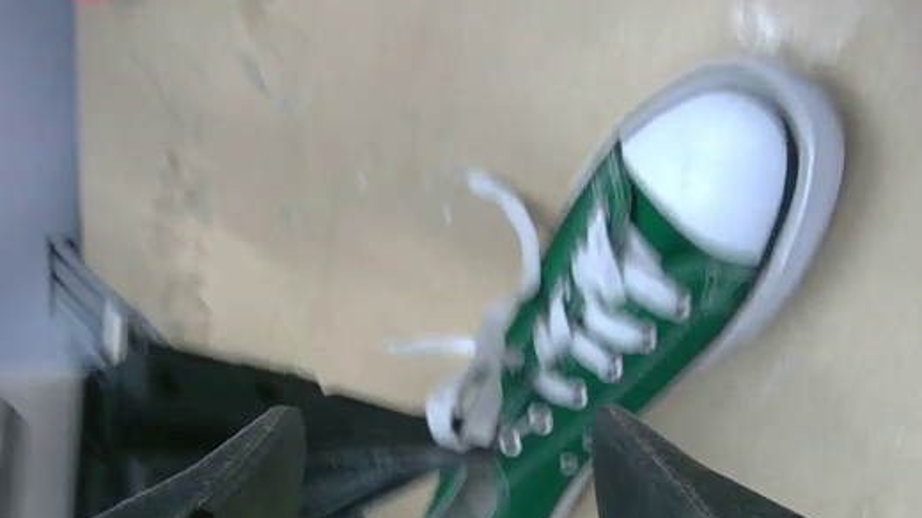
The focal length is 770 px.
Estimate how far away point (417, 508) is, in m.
0.488
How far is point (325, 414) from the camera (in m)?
0.257
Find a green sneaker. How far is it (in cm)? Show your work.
Location: (667, 272)
Edge pixels: (431, 431), (798, 74)
Span in the image = √((798 - 431)² + (431 - 74)²) = 512 px
True span ≈ 18.0 cm
Distance from the camera = focal length · true span / span in the image = 770 · 18.0 / 512 = 27.1 cm
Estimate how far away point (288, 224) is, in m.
0.517
